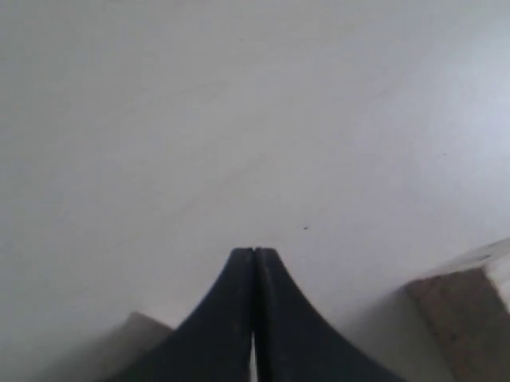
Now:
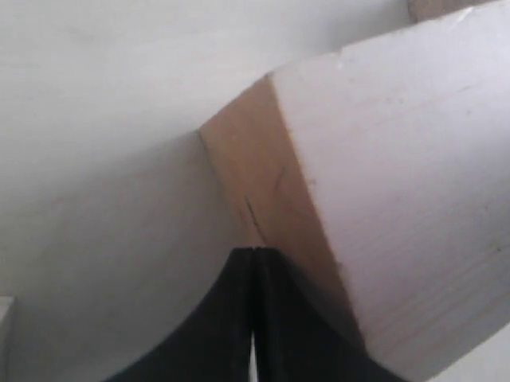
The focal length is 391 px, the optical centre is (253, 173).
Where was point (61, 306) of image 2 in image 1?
out of view
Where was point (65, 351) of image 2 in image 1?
out of view
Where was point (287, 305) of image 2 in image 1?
on the gripper
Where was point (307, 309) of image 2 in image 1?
on the gripper
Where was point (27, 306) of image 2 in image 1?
out of view
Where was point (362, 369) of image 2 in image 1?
on the gripper
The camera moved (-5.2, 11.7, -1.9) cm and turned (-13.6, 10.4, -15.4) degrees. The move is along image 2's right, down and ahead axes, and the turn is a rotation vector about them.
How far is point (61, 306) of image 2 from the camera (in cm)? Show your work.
Same point in image 1: out of view, so can't triangulate
Estimated depth ≈ 13.4 cm
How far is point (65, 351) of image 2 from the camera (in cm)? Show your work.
Same point in image 1: out of view, so can't triangulate
Estimated depth ≈ 13.3 cm
